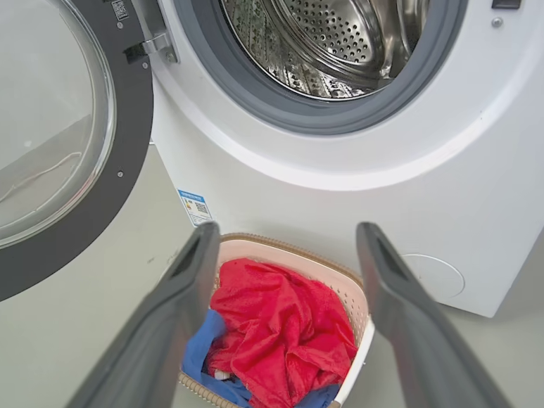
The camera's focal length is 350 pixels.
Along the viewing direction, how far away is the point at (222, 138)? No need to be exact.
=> Roughly 559 millimetres.
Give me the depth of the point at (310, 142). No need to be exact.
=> Roughly 487 millimetres.
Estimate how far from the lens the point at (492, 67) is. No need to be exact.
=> Roughly 324 millimetres.
